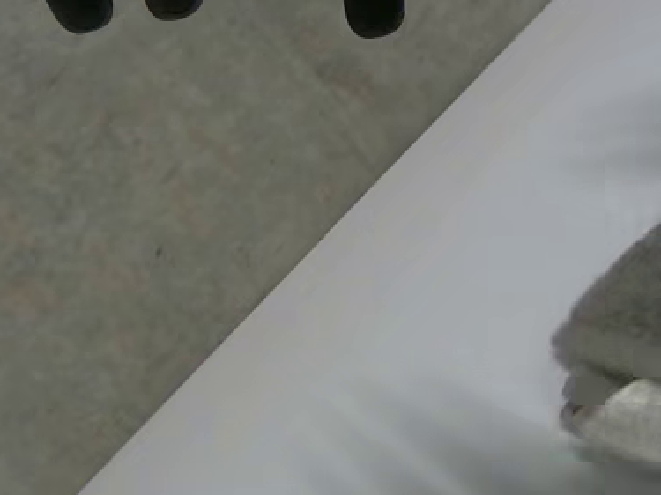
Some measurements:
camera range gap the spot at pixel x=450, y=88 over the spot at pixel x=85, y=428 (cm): 10
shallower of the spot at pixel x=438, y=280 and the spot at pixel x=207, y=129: spot at pixel x=438, y=280
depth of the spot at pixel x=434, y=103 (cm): 71
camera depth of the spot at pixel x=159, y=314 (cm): 63
